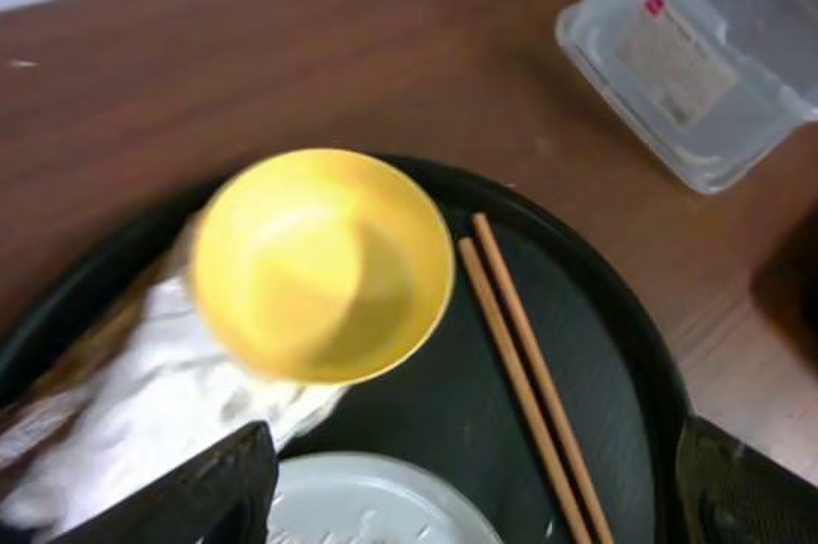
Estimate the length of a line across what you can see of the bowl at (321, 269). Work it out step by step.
Real size ≈ 12.0 cm
Edges: (190, 266), (453, 266)
Size in pixels = 453 - 190 = 263 px
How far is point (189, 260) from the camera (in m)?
0.224
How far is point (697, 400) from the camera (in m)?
0.319
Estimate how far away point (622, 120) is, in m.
0.388
